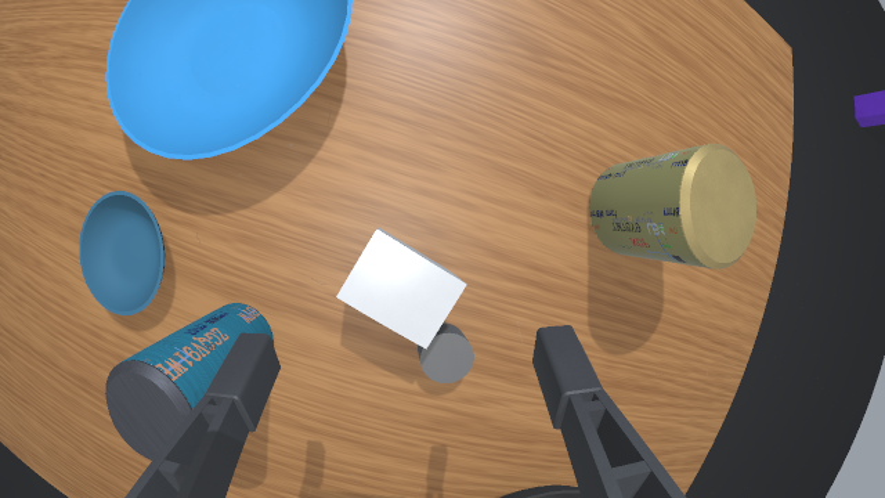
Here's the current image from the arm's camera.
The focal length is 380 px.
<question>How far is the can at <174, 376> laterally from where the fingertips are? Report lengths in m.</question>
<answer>0.101 metres left</answer>
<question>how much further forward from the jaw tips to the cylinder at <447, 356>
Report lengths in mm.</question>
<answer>109 millimetres</answer>
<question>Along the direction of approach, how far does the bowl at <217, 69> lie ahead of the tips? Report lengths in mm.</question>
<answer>189 millimetres</answer>
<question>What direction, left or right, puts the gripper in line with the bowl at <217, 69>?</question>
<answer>left</answer>
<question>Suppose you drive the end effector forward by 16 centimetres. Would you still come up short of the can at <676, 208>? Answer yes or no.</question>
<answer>no</answer>
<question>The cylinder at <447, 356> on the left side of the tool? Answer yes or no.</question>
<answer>no</answer>
